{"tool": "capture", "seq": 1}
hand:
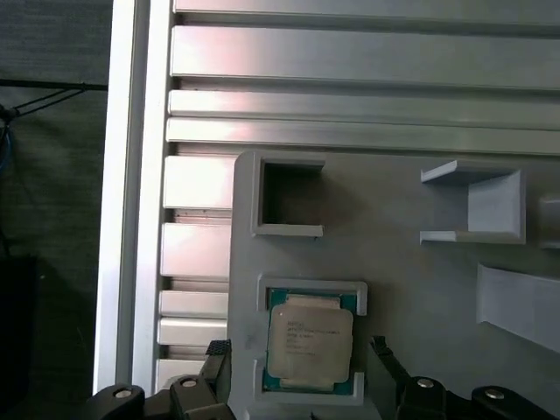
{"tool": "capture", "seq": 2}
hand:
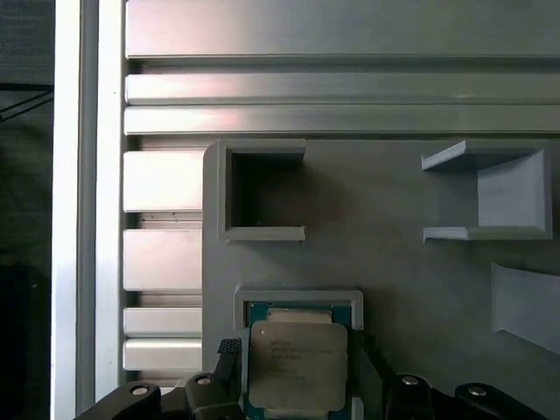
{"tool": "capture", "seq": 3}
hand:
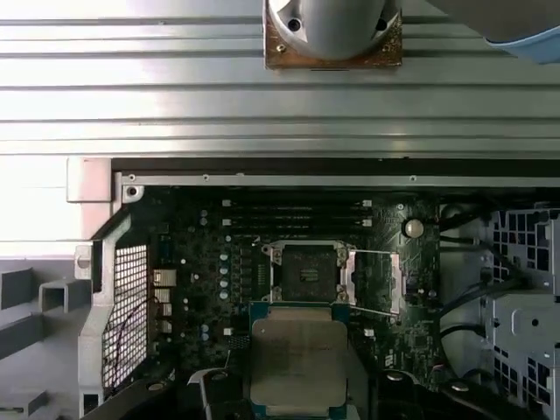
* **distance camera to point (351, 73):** 0.405 m
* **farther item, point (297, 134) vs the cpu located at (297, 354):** Point (297, 134)
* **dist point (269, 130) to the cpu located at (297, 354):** 0.299 m
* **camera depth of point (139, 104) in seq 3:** 0.406 m
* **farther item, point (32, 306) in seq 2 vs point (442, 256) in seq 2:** Point (32, 306) in seq 2
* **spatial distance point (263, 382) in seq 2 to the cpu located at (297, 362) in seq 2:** 0.017 m
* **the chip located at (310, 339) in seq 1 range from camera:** 0.180 m
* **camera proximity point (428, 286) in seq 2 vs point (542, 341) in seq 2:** Point (542, 341) in seq 2
